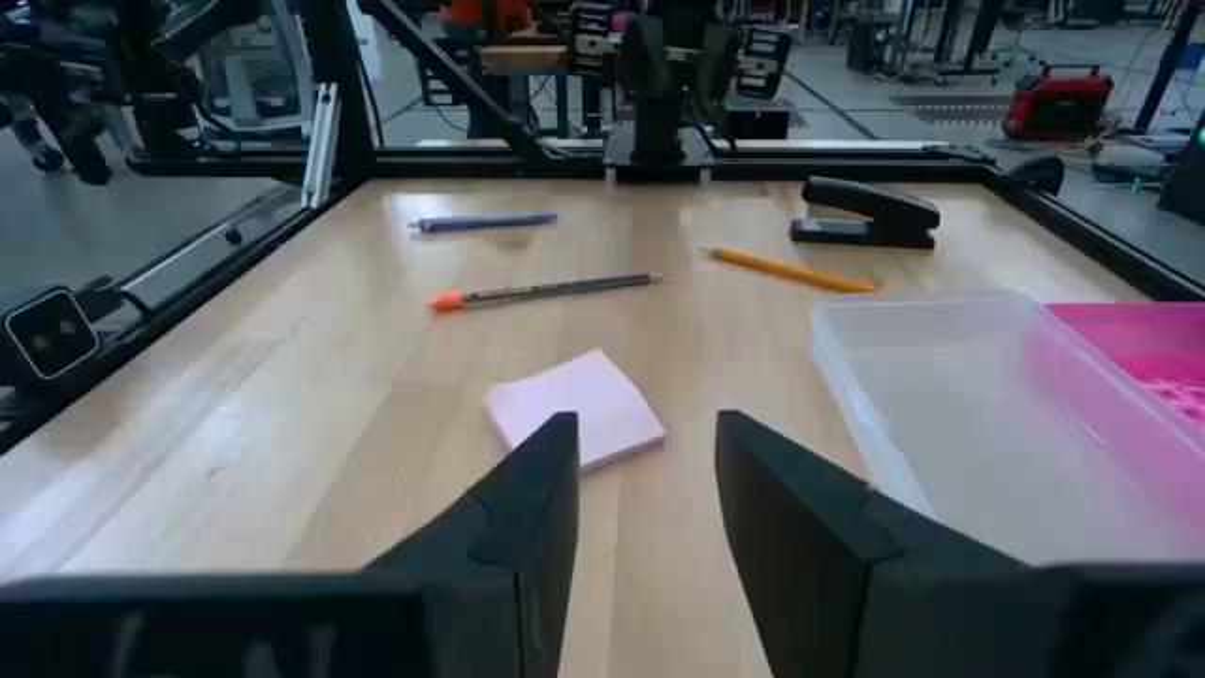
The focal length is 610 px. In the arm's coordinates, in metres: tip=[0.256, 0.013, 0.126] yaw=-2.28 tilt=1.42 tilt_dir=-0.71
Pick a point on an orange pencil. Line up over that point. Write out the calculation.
Orange pencil: at (787, 272)
Going straight down, the gripper lands: below the image
Error right in the image: about 0.140 m
Error up in the image: about 0.362 m
Image right, in the arm's axes = (cos(yaw), sin(yaw)) = (cos(-2.28), sin(-2.28)) = (-0.651, -0.759)
Image up, in the arm's axes = (-sin(yaw), cos(yaw)) = (0.759, -0.651)
Move = error right * image right + error up * image up = 0.140 * (-0.651, -0.759) + 0.362 * (0.759, -0.651) = (0.184, -0.342) m
Goal = tip + move = (0.256, 0.013) + (0.184, -0.342) = (0.440, -0.329) m
Length of the move = sqrt(0.184^2 + (-0.342)^2) = 0.388 m
Already lined up (within 0.02 m)? 0.388 >= 0.02, so no
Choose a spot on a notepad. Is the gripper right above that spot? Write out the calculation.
Notepad: at (584, 387)
Going straight down, the gripper lands: below the image
Error right in the image: about -0.020 m
Error up in the image: about 0.200 m
Image right, in the arm's axes = (cos(yaw), sin(yaw)) = (cos(-2.28), sin(-2.28)) = (-0.651, -0.759)
Image up, in the arm's axes = (-sin(yaw), cos(yaw)) = (0.759, -0.651)
Move = error right * image right + error up * image up = -0.020 * (-0.651, -0.759) + 0.200 * (0.759, -0.651) = (0.165, -0.115) m
Goal = tip + move = (0.256, 0.013) + (0.165, -0.115) = (0.421, -0.102) m
Length of the move = sqrt(0.165^2 + (-0.115)^2) = 0.201 m
Lined up (within 0.02 m)? 0.201 >= 0.02, so no
